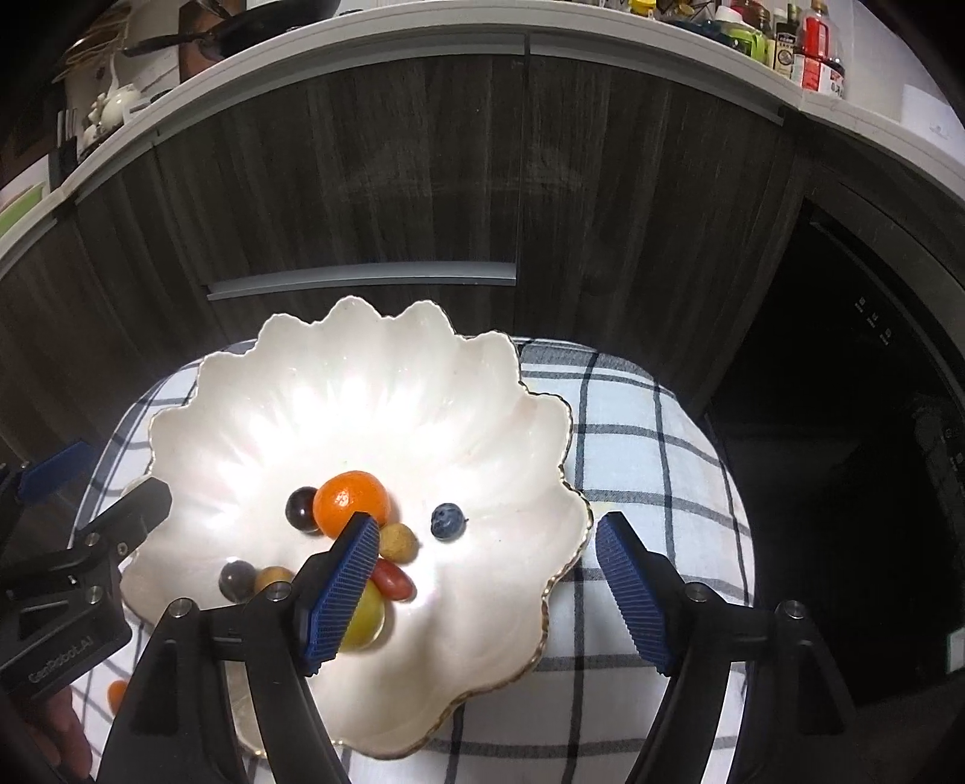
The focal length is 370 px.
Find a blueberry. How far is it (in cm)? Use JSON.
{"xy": [447, 526], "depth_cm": 20.0}
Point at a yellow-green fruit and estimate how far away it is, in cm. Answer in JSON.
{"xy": [367, 622], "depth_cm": 15.0}
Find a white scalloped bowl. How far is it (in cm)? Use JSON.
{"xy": [400, 398], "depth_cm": 26.1}
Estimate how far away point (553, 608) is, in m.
0.186
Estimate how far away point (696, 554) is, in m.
0.198
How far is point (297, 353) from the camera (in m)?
0.252
